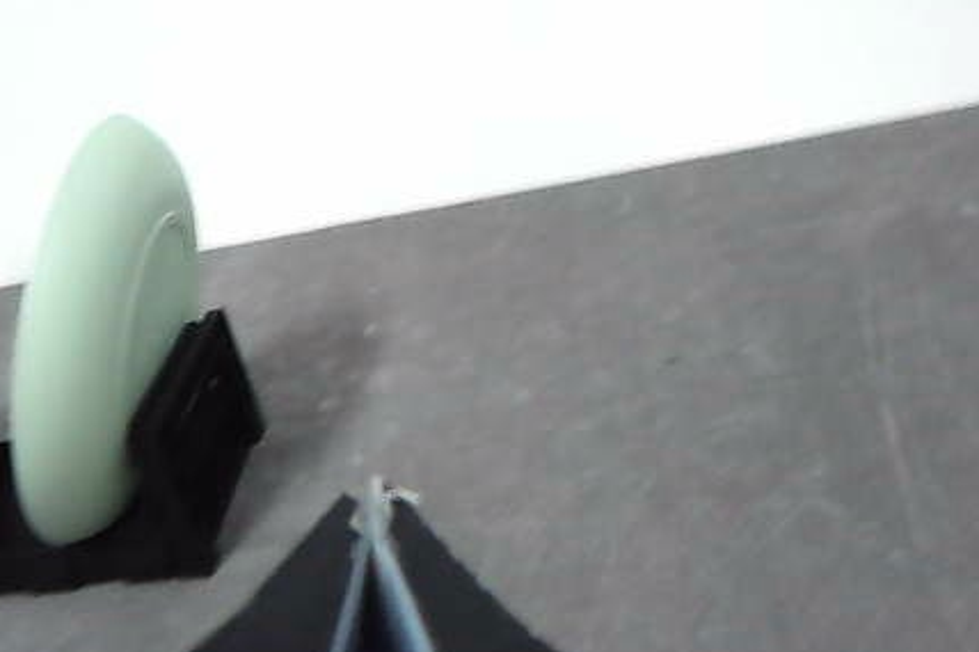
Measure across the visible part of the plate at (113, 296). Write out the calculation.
True span ~ 17.5 cm
Edges: (39, 537), (159, 143)
Apparent span = sqrt((159 - 39)**2 + (537 - 143)**2) = 412 px
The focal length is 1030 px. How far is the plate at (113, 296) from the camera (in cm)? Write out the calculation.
Depth = focal length * true span / apparent span = 1030 * 17.5 / 412 = 43.8 cm
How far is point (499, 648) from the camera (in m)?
0.091
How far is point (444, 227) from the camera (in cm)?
75.7
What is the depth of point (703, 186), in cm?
71.0
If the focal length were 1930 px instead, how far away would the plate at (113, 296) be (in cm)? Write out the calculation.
Depth = focal length * true span / apparent span = 1930 * 17.5 / 412 = 82.0 cm
